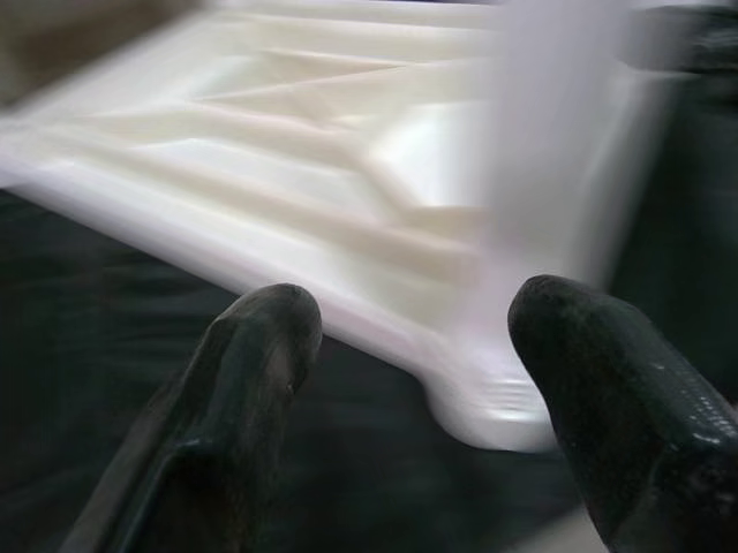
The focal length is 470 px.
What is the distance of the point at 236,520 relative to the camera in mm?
62

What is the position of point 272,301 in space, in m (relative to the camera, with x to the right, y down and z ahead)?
(-0.019, 0.005, 0.085)

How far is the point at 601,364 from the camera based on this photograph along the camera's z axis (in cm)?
6.8

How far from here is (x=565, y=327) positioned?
0.258 feet

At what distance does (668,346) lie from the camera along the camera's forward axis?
0.066 m

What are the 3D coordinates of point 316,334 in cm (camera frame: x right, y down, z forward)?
(-1.2, 1.3, 10.0)

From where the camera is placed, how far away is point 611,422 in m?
0.066

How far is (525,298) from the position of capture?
93mm

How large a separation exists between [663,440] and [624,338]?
0.050 ft

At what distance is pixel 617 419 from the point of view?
0.212ft

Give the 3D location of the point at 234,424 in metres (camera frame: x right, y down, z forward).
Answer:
(-0.018, 0.019, 0.060)

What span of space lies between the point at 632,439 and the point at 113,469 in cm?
6.6

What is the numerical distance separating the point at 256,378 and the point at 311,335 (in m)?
0.029

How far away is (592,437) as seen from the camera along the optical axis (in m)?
0.070

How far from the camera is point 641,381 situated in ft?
0.203

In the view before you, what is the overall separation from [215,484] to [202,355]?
1.8 cm

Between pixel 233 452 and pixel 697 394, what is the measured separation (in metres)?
0.059
